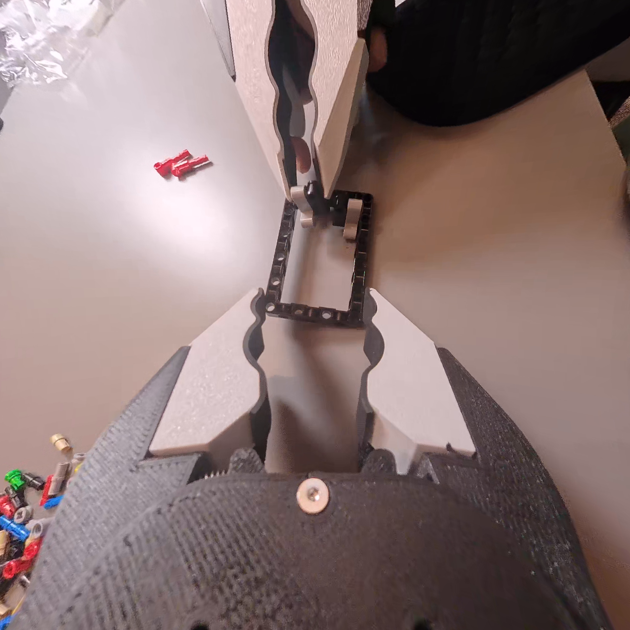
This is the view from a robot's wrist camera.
How far is it from the surface at column 454, row 140 over to the surface at column 97, row 432, in centimetres? Digits only. Answer: 30.1
Q: distance between the surface at column 571, row 346 and the surface at column 482, row 305, in centimetres? Digits only. Answer: 4.3
Distance of the surface at column 344, row 174 from the lens, in centimetres? Digits only. Answer: 19.0
Looking at this photo, would you say the surface at column 571, row 346 is nearer to the camera than the surface at column 454, row 140? Reply YES or NO. Answer: YES
whether the surface at column 230, row 151 is farther from the viewer than the surface at column 482, row 305
Reply YES or NO. Answer: YES
How far away from the viewer does the surface at column 558, row 324 sit, in centimetres? Digits only. Answer: 13.4
What's the as-the-crow-flies distance from the surface at column 230, row 151 to the surface at column 344, row 174, in centimetres? Digits only. Answer: 10.3
